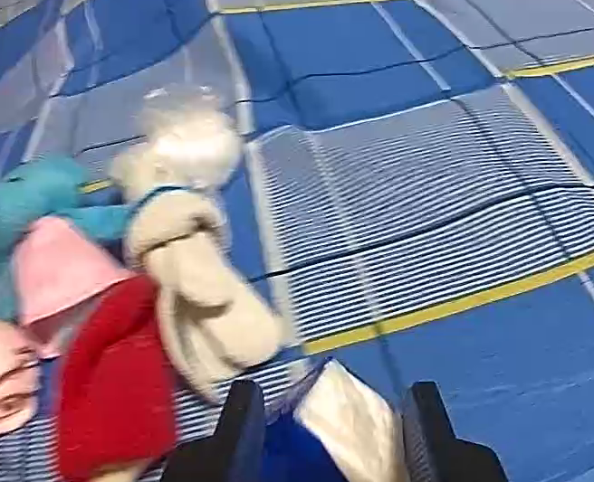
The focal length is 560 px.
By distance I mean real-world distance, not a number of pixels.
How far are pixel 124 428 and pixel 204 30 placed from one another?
34.5 cm

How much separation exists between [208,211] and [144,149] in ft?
0.234

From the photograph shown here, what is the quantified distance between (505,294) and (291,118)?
0.189 metres

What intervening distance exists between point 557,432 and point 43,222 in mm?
259

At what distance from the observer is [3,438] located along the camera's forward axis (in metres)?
0.233

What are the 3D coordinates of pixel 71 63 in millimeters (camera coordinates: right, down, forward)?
(-229, -179, 511)

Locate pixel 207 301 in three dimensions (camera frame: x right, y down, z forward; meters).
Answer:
(-0.036, 0.025, 0.224)

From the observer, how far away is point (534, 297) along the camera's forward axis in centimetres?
23.0

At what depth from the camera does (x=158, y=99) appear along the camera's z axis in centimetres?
31.3

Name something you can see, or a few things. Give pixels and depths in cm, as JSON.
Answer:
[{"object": "blue tissue pack", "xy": [327, 464], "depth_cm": 10.9}]

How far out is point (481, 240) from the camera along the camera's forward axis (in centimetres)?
25.6

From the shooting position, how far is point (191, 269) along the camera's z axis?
23.4cm

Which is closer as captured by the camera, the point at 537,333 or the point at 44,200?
the point at 537,333

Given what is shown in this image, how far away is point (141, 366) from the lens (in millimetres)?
206

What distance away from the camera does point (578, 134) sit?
294mm

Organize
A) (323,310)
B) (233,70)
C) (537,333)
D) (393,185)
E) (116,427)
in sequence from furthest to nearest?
(233,70) > (393,185) > (323,310) > (537,333) > (116,427)

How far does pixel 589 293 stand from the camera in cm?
22.3

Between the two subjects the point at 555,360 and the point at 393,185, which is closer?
the point at 555,360
